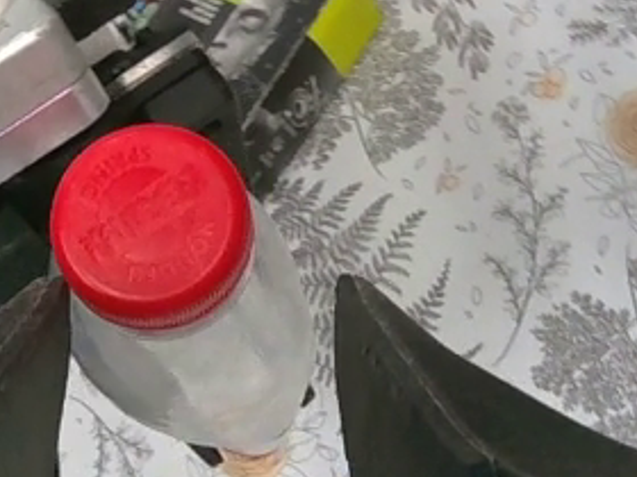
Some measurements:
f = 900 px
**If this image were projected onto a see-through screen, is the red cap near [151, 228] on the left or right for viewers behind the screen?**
Right.

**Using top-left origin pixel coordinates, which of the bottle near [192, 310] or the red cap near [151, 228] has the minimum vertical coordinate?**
The red cap.

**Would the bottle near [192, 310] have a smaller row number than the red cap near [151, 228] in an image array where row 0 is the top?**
No.

